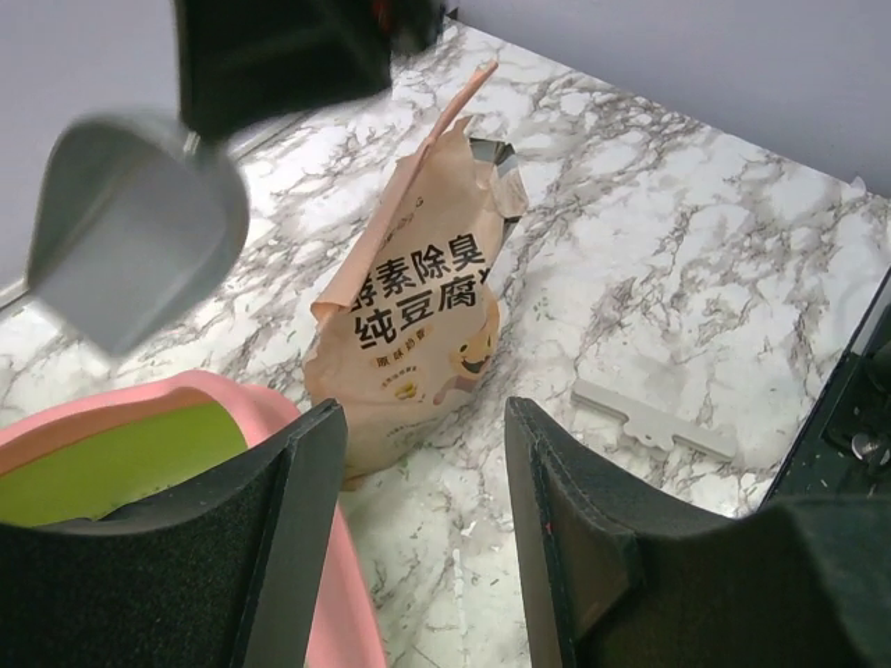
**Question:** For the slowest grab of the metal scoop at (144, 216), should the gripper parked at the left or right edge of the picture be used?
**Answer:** Right

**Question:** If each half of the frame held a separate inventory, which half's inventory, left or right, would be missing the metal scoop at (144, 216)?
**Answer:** Right

